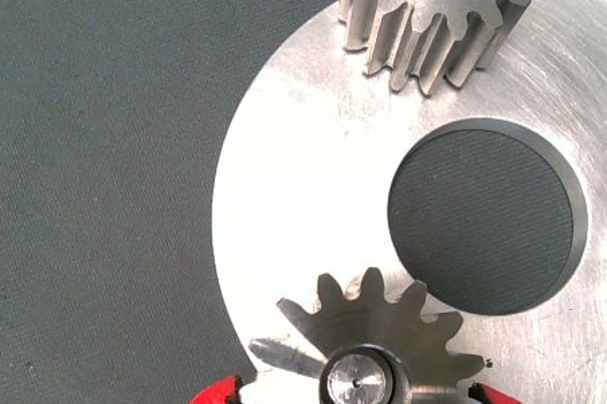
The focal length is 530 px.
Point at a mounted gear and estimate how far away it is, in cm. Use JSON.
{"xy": [433, 11], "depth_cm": 10.7}
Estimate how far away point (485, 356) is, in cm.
12.5
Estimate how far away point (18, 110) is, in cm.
13.7
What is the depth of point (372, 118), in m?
0.132
